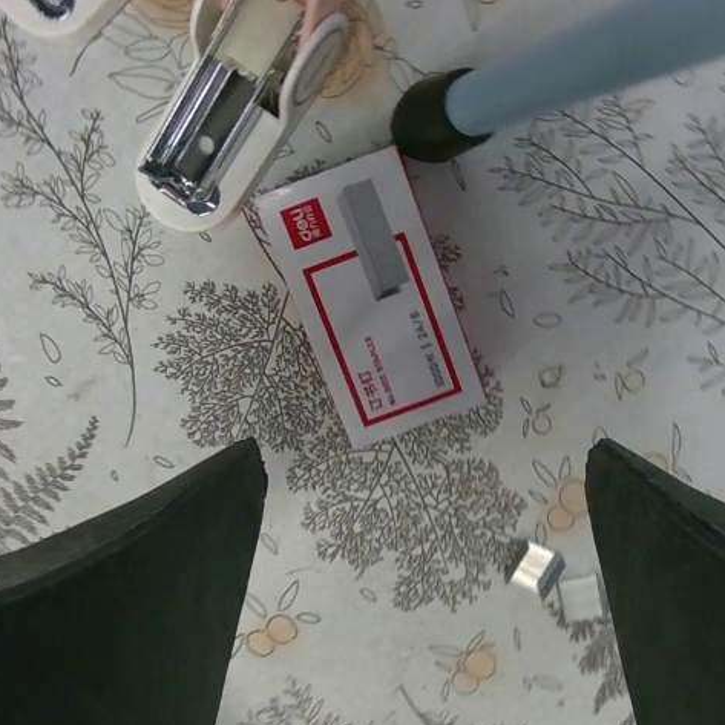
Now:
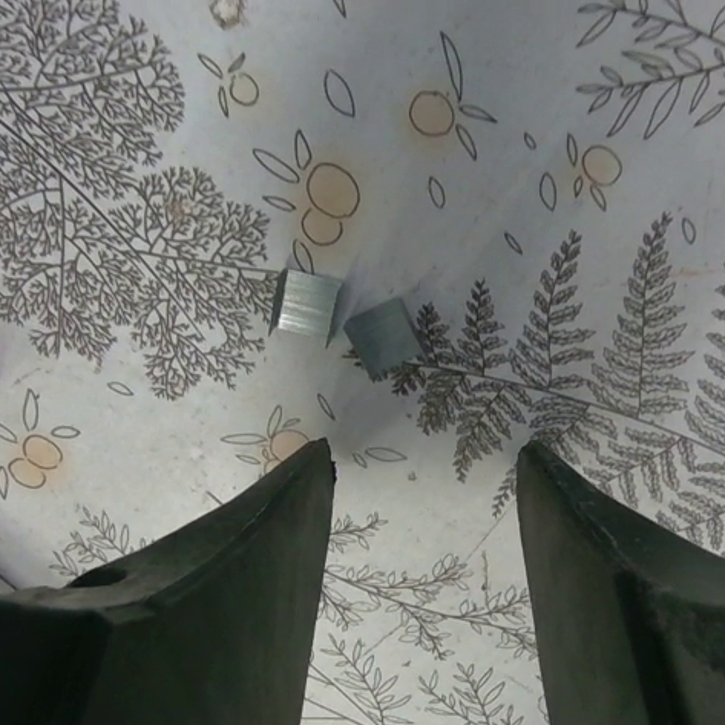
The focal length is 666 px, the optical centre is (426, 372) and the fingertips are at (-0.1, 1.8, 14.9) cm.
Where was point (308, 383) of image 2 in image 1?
[512, 621]
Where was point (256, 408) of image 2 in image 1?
[466, 629]
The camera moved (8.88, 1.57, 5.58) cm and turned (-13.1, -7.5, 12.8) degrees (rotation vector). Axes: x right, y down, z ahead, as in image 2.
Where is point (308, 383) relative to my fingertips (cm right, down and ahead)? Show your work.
Same point in image 1: (512, 621)
Lens distortion: small
With the camera's turn undone = (512, 621) rotated by (13.1, 7.5, -12.8) degrees = (631, 431)
Disparity in x = 631 - 308 = 323 px
Pixels from centre = 631 - 426 = 205 px
Depth = (focal length · move right - pixels from centre · move ahead) / disparity = (666 · 8.88 - 205 · 5.58) / 323 = (5914.08 - 1143.9) / 323 = 4770.18 / 323 = 14.8 cm
Right of the camera = (x - centre x) · depth / focal length = (308 - 426) · 14.8 / 666 = -2.6 cm
Down from the camera = (y - centre y) · depth / focal length = (383 - 372) · 14.8 / 666 = 0.2 cm
From the fingertips = (right, down, depth) - fingertips = (-2.6, 0.2, 14.8) - (-0.1, 1.8, 14.9) = (-2.5, -1.6, -0.1) cm
Is that point where the fingertips would close? maybe
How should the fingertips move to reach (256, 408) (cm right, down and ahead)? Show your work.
Same point in image 1: (466, 629)
Lens distortion: small
With the camera's turn undone = (466, 629) rotated by (13.1, 7.5, -12.8) degrees = (587, 446)
Disparity in x = 587 - 256 = 331 px
Pixels from centre = 587 - 426 = 161 px
Depth = (focal length · move right - pixels from centre · move ahead) / disparity = (666 · 8.88 - 161 · 5.58) / 331 = (5914.08 - 898.38) / 331 = 5015.7 / 331 = 15.2 cm
Right of the camera = (x - centre x) · depth / focal length = (256 - 426) · 15.2 / 666 = -3.9 cm
Down from the camera = (y - centre y) · depth / focal length = (408 - 372) · 15.2 / 666 = 0.8 cm
From the fingertips = (right, down, depth) - fingertips = (-3.9, 0.8, 15.2) - (-0.1, 1.8, 14.9) = (-3.8, -1.0, 0.3) cm
Is that point where the fingertips would close? maybe
